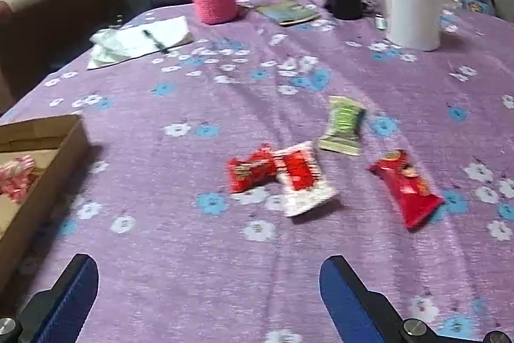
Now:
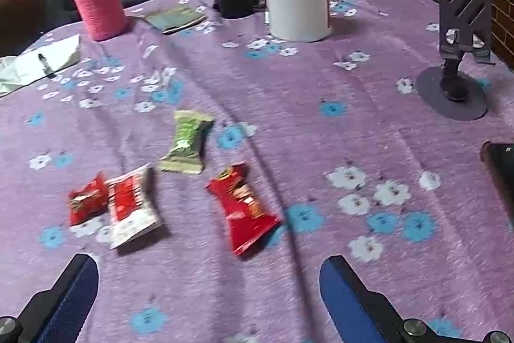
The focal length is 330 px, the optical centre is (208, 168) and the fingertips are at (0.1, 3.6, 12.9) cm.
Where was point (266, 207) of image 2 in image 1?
[430, 188]
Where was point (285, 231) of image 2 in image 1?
[446, 210]
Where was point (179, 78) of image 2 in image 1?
[323, 67]
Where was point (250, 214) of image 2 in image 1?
[419, 192]
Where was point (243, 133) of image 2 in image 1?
[395, 124]
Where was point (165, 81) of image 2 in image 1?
[304, 69]
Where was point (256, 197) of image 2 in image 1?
[421, 178]
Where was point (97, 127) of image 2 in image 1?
[242, 102]
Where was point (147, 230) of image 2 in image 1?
[327, 201]
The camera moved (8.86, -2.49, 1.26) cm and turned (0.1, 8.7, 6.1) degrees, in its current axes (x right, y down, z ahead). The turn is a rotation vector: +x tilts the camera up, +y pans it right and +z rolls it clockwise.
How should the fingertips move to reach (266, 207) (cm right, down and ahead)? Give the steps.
In image 1: (430, 188)
Lens distortion: too large to triangulate
Depth by eye ≈ 20.3 cm
Right of the camera = (x - centre x) × depth / focal length = (266 - 208) × 20.3 / 330 = 3.6 cm
Down from the camera = (y - centre y) × depth / focal length = (207 - 168) × 20.3 / 330 = 2.4 cm
Offset = (right, down, depth) - fingertips = (3.6, 2.4, 20.3) - (0.1, 3.6, 12.9) = (3.5, -1.2, 7.4) cm
Between the fingers? no
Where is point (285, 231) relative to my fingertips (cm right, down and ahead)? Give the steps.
In image 1: (446, 210)
Lens distortion: too large to triangulate
Depth by eye ≈ 19.1 cm
Right of the camera ≈ 4.6 cm
Down from the camera ≈ 3.8 cm
Offset = (right, down, depth) - fingertips = (4.6, 3.8, 19.1) - (0.1, 3.6, 12.9) = (4.5, 0.2, 6.2) cm
Between the fingers? no
